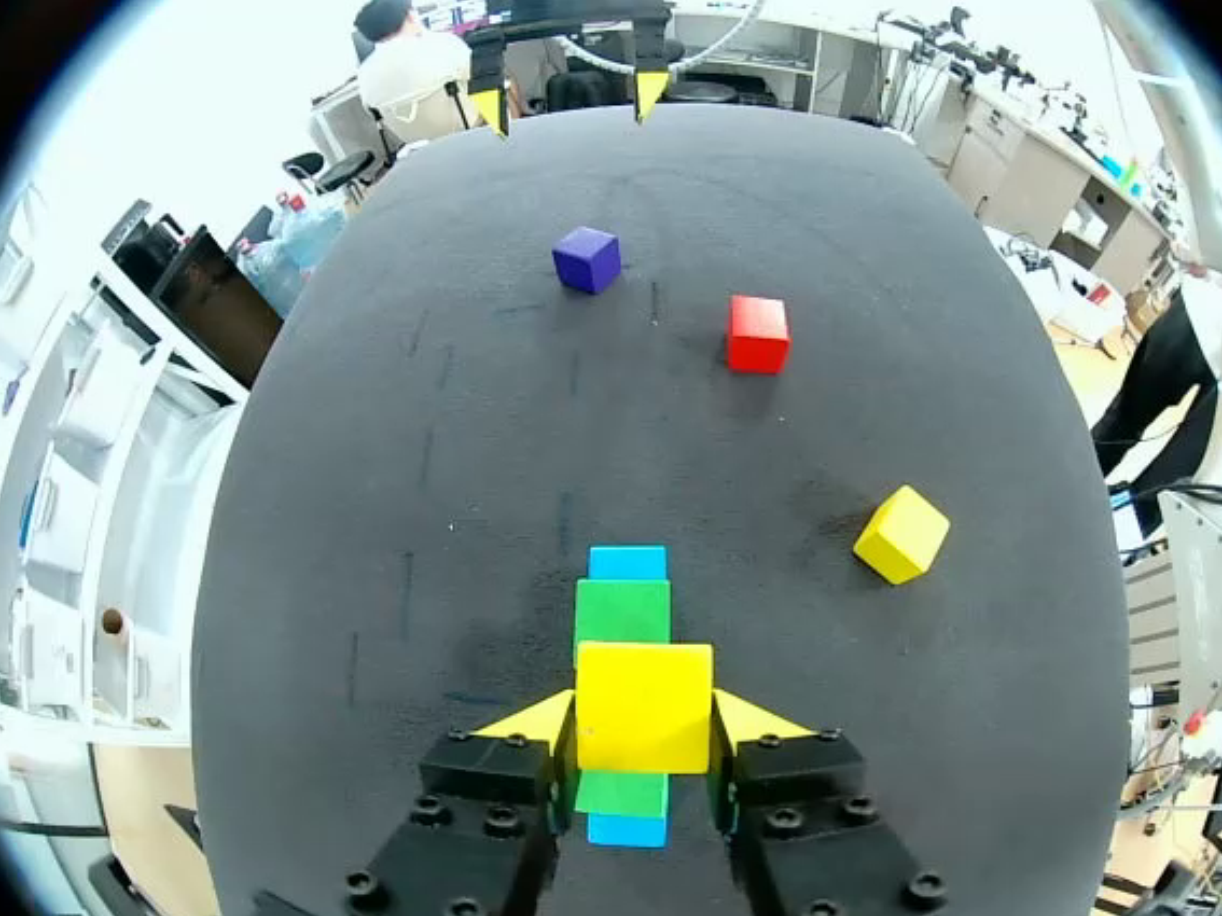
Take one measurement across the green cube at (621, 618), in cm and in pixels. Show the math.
Real size ≈ 3.0 cm
Edge pixels: (576, 618), (669, 618)
Size in the image = 669 - 576 = 93 px
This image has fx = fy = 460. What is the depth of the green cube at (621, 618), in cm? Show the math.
Depth = focal length · real size / size in the image = 460 · 3.0 / 93 = 14.8 cm
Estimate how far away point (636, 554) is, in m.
0.18
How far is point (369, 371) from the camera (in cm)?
26.2
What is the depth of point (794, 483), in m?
0.22
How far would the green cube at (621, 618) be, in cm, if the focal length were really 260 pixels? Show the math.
Depth = focal length · real size / size in the image = 260 · 3.0 / 93 = 8.4 cm
